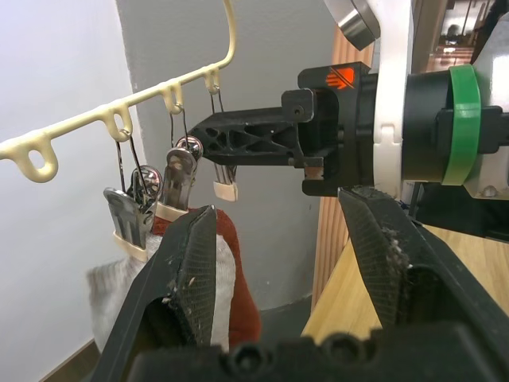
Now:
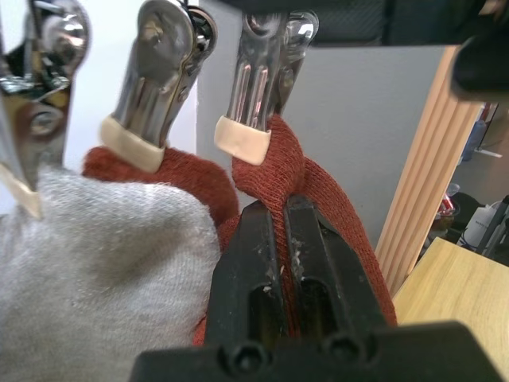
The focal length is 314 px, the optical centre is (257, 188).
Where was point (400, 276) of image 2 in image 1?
[338, 246]
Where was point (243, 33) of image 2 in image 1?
[194, 153]
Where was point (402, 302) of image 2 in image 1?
[343, 265]
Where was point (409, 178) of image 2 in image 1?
hidden
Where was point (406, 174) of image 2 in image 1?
hidden
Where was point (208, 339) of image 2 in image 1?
on the gripper
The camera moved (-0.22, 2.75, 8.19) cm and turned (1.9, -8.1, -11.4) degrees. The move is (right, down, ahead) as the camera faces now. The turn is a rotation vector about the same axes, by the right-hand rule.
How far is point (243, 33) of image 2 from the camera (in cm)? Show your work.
Same point in image 1: (194, 153)
Lens distortion: small
Corrected for the turn = (194, 153) rotated by (-1.9, 8.1, 11.4) degrees = (246, 157)
Shift in y = 157 − 33 = 124 px
Pixels from centre = 157 − 188 = -31 px
Depth = (focal length × move down − pixels from centre × move ahead) ÷ shift = (314 × 2.75 − (-31) × 8.19) ÷ 124 = (863.5 − (-253.89)) ÷ 124 = 1117.39 ÷ 124 = 9.0 cm
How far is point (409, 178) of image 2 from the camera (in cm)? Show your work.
Same point in image 1: hidden, so can't triangulate
Estimated depth ≈ 31.8 cm
